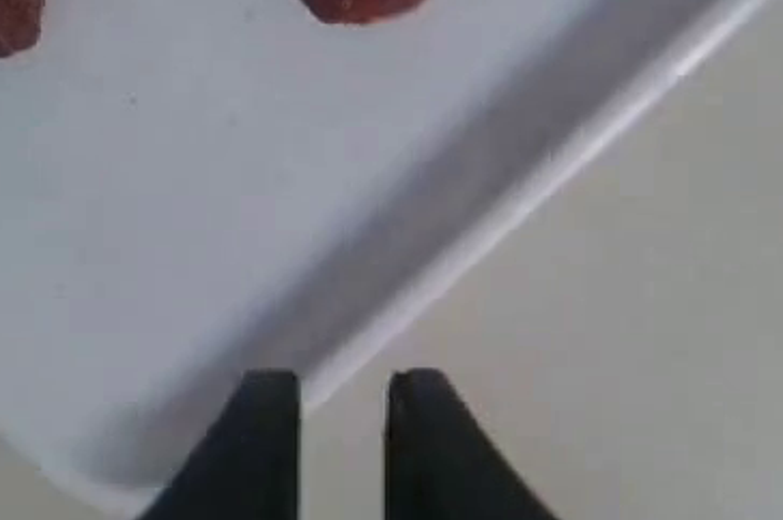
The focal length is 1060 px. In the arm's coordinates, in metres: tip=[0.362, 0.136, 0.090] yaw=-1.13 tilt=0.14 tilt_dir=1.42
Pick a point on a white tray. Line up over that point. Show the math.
White tray: at (211, 185)
Spot straight below the gripper: (390, 169)
Gap right in the image ≈ -0.038 m
Gap up in the image ≈ -0.006 m
Image right, in the arm's axes = (cos(yaw), sin(yaw)) = (cos(-1.13), sin(-1.13)) = (0.427, -0.904)
Image up, in the arm's axes = (-sin(yaw), cos(yaw)) = (0.904, 0.427)
Move = gap right × image right + gap up × image up = -0.038 × (0.427, -0.904) + (-0.006) × (0.904, 0.427) = (-0.022, 0.032) m
Target = tip + move = (0.362, 0.136) + (-0.022, 0.032) = (0.340, 0.168) m
Length of the move = √((-0.022)² + 0.032²) = 0.039 m
Lined up before the move (within 0.02 m)? 0.039 ≥ 0.02, so no
